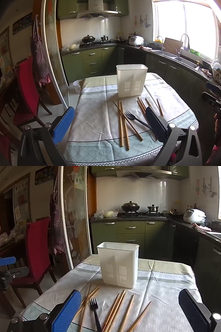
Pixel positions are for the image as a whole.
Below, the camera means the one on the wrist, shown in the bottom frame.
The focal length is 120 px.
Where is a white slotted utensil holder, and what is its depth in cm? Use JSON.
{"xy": [118, 264], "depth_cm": 41.6}
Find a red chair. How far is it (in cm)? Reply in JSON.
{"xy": [36, 251], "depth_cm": 91.3}
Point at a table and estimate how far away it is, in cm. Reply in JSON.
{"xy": [168, 305], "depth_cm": 36.2}
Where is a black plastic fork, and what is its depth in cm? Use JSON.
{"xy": [96, 316], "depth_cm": 31.8}
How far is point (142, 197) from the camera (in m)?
2.152
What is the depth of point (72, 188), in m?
1.055
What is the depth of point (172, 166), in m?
1.548
